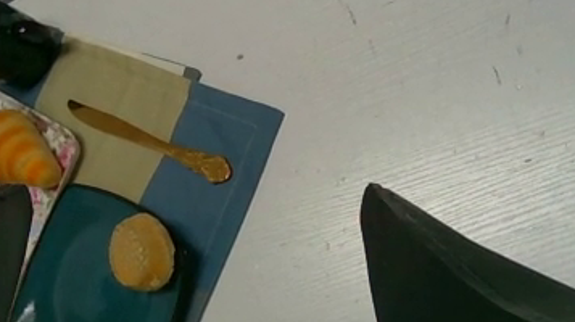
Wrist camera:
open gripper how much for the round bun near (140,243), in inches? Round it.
2 inches.
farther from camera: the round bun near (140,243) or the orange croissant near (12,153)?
The orange croissant.
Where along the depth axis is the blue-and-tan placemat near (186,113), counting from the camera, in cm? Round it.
61 centimetres.
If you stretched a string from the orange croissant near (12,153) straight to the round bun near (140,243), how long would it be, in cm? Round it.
21 centimetres.
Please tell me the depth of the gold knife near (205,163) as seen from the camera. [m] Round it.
0.59 metres.
